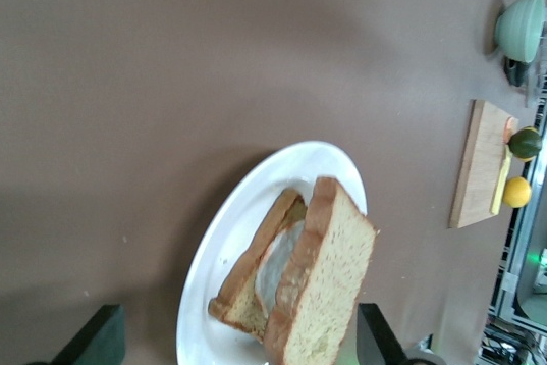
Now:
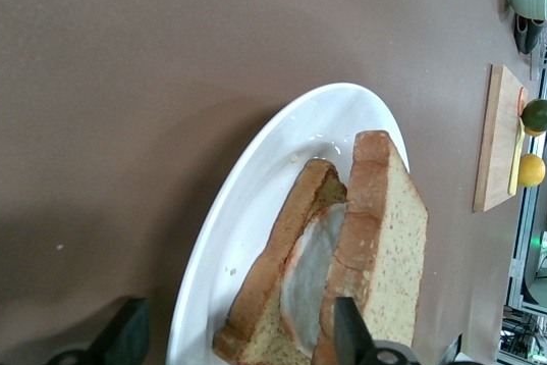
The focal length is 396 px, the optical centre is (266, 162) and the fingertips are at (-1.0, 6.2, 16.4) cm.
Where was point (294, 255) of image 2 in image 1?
[266, 254]
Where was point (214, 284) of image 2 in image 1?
[212, 268]
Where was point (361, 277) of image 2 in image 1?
[303, 272]
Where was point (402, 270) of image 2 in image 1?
[341, 271]
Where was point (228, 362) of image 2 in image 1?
[217, 318]
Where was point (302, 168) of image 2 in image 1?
[279, 195]
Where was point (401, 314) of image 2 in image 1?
[338, 301]
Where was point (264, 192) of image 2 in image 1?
[250, 210]
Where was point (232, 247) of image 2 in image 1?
[226, 245]
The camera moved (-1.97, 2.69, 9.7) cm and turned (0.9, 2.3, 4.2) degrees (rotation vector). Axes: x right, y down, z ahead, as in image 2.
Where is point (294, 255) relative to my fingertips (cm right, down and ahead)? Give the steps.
Same point in image 1: (266, 254)
Lens distortion: small
Without the rotation = (266, 254) rotated by (-0.9, -2.3, -4.2) degrees = (257, 261)
Shift in x = 257 - 294 = -37 px
Pixels from centre = 257 - 266 = -9 px
Depth = (focal length · move right - pixels from centre · move ahead) / shift = (396 · (-1.97) - (-9) · 9.7) / (-37) = (-780.12 - (-87.3)) / (-37) = -692.82 / (-37) = 18.7 cm
Right of the camera = (x - centre x) · depth / focal length = (294 - 266) · 18.7 / 396 = 1.3 cm
Down from the camera = (y - centre y) · depth / focal length = (255 - 162) · 18.7 / 396 = 4.4 cm
From the fingertips = (right, down, depth) - fingertips = (1.3, 4.4, 18.7) - (-1.0, 6.2, 16.4) = (2.3, -1.8, 2.3) cm
Between the fingers? no
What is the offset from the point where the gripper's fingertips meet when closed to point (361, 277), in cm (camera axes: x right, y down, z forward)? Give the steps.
Same point in image 1: (303, 272)
Lens distortion: small
Without the rotation = (303, 272) rotated by (-0.9, -2.3, -4.2) degrees = (295, 276)
Shift in x = 295 - 361 = -66 px
Pixels from centre = 295 - 266 = 29 px
Depth = (focal length · move right - pixels from centre · move ahead) / shift = (396 · (-1.97) - 29 · 9.7) / (-66) = (-780.12 - 281.3) / (-66) = -1061.42 / (-66) = 16.1 cm
Right of the camera = (x - centre x) · depth / focal length = (361 - 266) · 16.1 / 396 = 3.9 cm
Down from the camera = (y - centre y) · depth / focal length = (277 - 162) · 16.1 / 396 = 4.7 cm
From the fingertips = (right, down, depth) - fingertips = (3.9, 4.7, 16.1) - (-1.0, 6.2, 16.4) = (4.9, -1.5, -0.3) cm
Between the fingers? maybe
